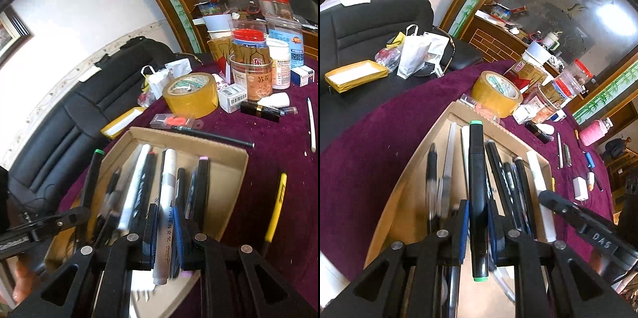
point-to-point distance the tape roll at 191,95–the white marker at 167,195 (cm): 18.4
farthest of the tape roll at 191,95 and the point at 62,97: point at 62,97
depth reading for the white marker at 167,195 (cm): 12.5
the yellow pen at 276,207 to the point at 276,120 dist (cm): 14.6
